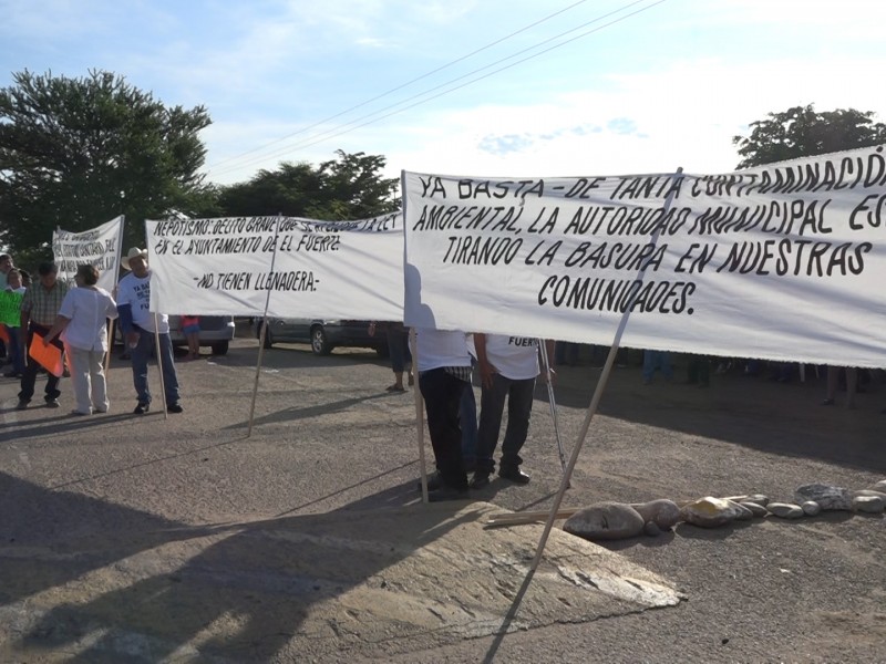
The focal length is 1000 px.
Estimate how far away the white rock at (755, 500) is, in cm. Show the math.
Edge pixels: (742, 501), (769, 499)
True size: about 20.7 cm
Apparent size = sqrt((769 - 742)^2 + (501 - 499)^2) = 27 px
Distance from the camera = focal length * true size / apparent size = 1000 * 20.7 / 27 = 766.7 cm
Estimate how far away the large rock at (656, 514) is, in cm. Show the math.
Edge pixels: (633, 508), (679, 508)
True size: about 32.1 cm
Apparent size = 679 - 633 = 46 px
Distance from the camera = focal length * true size / apparent size = 1000 * 32.1 / 46 = 697.8 cm
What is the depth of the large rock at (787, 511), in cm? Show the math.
Edge pixels: (766, 508), (804, 512)
True size: about 28.3 cm
Apparent size = sqrt((804 - 766)^2 + (512 - 508)^2) = 38 px
Distance from the camera = focal length * true size / apparent size = 1000 * 28.3 / 38 = 744.7 cm
